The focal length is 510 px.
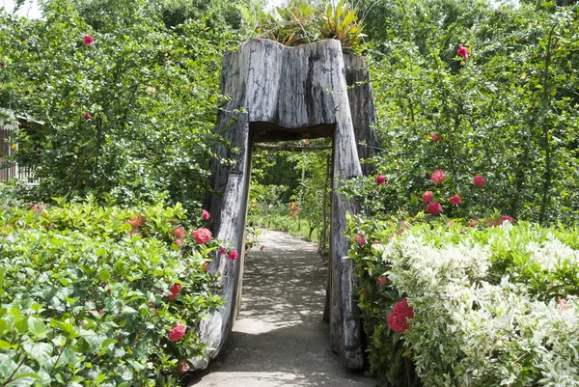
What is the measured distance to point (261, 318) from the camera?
20.6 ft

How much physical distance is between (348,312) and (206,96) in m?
2.83

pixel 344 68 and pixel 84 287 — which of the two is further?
pixel 344 68

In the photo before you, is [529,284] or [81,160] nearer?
[529,284]

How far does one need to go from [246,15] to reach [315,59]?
970 millimetres

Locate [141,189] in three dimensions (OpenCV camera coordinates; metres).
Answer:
(-1.46, -0.04, 5.02)

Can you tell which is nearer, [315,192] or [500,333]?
[500,333]

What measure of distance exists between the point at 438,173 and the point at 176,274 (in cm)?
259

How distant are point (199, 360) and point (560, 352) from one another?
321 cm

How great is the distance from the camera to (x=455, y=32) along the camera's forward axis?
217 inches

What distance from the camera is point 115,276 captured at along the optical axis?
2428mm

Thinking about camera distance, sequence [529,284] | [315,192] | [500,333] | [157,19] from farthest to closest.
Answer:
[315,192] > [157,19] > [529,284] > [500,333]

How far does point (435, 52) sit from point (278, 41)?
1.82 metres

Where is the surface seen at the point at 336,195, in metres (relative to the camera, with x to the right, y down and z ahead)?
(0.48, 0.02, 5.23)

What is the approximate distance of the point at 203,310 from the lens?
3715mm

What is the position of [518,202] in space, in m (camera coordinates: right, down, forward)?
(2.11, 0.08, 4.69)

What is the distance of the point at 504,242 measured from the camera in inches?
105

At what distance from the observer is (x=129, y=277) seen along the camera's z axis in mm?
2363

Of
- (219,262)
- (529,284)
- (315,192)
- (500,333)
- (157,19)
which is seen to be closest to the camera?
(500,333)

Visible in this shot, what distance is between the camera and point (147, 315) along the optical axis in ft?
8.01

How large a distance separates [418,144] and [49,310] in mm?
3829

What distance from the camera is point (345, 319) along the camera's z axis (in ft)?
15.6

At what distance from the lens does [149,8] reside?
7562 millimetres
